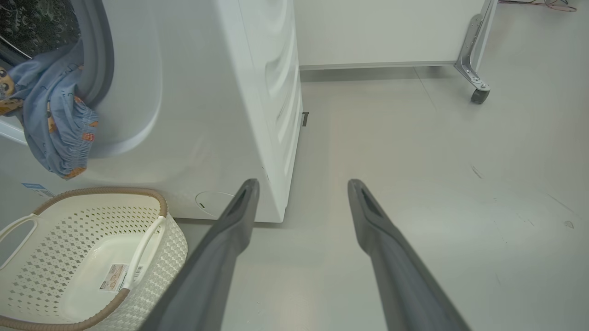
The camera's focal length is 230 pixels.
The spot at 309,122 is how far from the camera?
81.4 centimeters
The spot at 82,308 is how far from the camera?
42.8 centimeters
Tell me if the spot at 179,113 is nearer to the camera than 20 centimeters.
no
What depth would a depth sensor at the camera report for the spot at 160,162?
37.1 centimeters
Where along the depth axis is the spot at 467,36, counting from the camera?
78.5 centimeters
